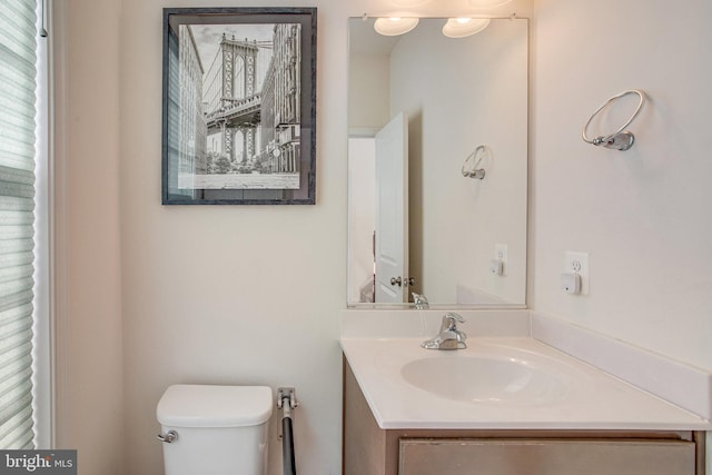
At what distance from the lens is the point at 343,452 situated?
4.73 feet

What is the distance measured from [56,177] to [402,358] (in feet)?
3.61

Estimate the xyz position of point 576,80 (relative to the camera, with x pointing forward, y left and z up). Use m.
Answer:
(1.19, -0.67, 0.48)

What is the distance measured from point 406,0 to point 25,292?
150cm

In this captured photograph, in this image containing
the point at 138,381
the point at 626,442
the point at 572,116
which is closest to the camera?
the point at 626,442

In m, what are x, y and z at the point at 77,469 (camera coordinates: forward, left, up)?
(1.17, 0.83, -0.69)

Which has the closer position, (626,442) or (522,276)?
(626,442)

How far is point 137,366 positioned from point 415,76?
1464 millimetres

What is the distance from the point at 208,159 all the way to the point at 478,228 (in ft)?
3.34

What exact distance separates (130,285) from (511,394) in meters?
1.33

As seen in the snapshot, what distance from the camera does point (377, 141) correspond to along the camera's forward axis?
1431 mm

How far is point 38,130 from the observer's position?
1047 mm

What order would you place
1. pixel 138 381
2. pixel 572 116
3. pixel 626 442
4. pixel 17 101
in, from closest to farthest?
pixel 626 442, pixel 17 101, pixel 572 116, pixel 138 381

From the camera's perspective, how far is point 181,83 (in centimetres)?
141

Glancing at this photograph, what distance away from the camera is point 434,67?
144 cm

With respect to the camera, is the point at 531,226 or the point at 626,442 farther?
the point at 531,226

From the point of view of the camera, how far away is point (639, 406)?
86 cm

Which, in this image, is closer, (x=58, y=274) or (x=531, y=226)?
(x=58, y=274)

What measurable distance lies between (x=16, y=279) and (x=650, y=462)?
1492 millimetres

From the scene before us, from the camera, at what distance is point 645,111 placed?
0.94 m

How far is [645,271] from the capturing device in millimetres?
945

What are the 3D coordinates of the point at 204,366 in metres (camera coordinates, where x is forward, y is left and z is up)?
(1.43, 0.55, -0.47)

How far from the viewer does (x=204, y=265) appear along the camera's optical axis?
1428 millimetres
